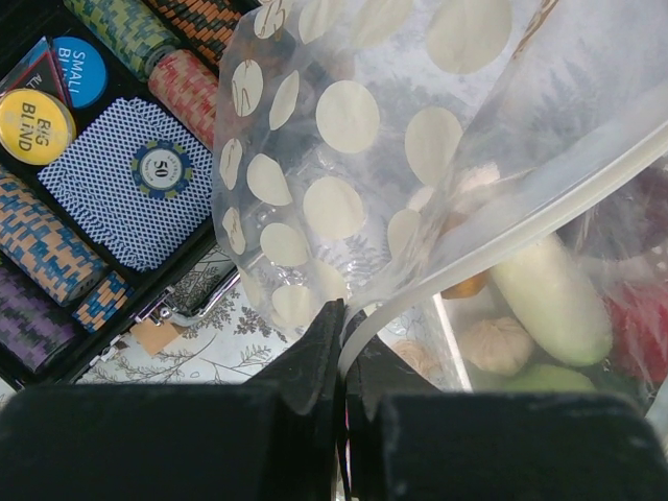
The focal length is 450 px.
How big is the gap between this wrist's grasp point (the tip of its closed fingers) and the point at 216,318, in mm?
219

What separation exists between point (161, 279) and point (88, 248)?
54mm

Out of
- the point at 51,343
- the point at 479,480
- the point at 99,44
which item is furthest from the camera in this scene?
the point at 99,44

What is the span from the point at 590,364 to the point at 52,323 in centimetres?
36.8

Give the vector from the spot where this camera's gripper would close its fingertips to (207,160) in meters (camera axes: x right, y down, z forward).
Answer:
(-0.091, -0.083, 0.167)

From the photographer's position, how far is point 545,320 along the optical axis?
31.2 centimetres

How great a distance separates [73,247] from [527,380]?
12.80 inches

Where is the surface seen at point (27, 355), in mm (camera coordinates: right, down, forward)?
(-197, 68, 293)

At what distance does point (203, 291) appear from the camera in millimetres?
343

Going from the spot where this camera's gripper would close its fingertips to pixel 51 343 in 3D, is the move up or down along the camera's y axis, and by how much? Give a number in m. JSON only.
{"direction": "down", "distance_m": 0.040}

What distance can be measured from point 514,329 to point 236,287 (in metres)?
0.210

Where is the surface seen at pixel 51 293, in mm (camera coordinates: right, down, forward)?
(-183, 28, 295)

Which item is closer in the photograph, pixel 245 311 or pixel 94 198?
pixel 94 198

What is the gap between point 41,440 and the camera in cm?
3.2

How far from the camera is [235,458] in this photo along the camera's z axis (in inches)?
1.21

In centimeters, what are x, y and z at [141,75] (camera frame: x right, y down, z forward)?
(-13.0, -11.8, 30.8)

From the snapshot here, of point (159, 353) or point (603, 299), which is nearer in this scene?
point (603, 299)

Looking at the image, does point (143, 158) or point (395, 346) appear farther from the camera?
point (395, 346)

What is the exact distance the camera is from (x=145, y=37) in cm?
29.6

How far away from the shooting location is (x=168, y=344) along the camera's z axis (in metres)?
0.343

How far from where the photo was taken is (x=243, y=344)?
34.7 cm

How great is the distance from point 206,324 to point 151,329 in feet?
0.137

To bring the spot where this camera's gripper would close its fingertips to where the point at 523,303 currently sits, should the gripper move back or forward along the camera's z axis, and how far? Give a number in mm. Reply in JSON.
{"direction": "forward", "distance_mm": 169}

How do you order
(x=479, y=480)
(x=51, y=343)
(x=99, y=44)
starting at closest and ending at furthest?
(x=479, y=480) → (x=51, y=343) → (x=99, y=44)

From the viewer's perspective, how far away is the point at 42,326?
0.296 m

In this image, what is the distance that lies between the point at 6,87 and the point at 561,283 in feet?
1.338

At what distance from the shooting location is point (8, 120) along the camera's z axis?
0.311 metres
